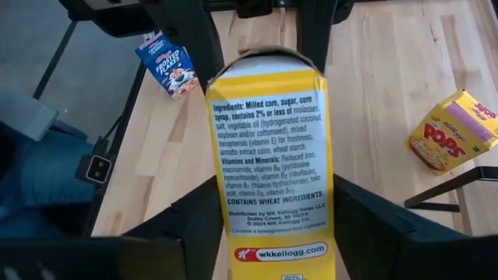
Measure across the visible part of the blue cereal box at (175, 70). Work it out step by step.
Real span ~ 12.8 cm
Endpoints: (150, 38), (189, 89)
Span in pixels = sqrt((189 - 150)**2 + (89 - 38)**2) = 64 px
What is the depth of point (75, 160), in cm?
68.8
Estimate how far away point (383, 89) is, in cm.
46.4
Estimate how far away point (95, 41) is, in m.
1.748
